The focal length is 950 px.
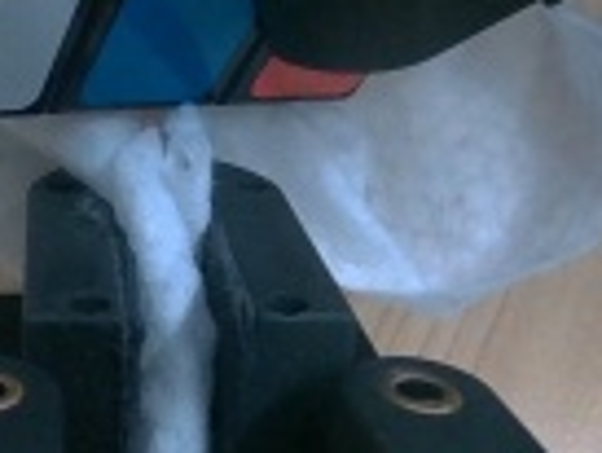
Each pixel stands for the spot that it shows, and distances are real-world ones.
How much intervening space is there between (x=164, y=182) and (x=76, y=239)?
1.0 centimetres

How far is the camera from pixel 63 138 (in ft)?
0.296

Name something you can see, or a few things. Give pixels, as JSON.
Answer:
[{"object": "white wipe", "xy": [494, 151]}]

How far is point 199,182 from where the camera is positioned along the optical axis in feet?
0.300

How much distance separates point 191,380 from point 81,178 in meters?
0.024

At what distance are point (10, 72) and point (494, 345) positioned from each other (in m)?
0.114

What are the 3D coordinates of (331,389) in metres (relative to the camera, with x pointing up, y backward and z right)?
(-0.012, -0.075, 0.002)

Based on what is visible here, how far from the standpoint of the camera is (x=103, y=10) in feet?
0.238

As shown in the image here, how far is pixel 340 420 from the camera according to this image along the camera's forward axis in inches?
2.84

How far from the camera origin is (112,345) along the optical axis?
0.243 ft

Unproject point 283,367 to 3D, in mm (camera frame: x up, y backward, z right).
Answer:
(-11, -75, -2)

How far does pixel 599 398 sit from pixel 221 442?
0.350 ft

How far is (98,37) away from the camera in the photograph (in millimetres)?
75

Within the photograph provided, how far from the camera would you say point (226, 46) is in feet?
0.278

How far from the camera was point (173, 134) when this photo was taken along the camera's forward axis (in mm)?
93
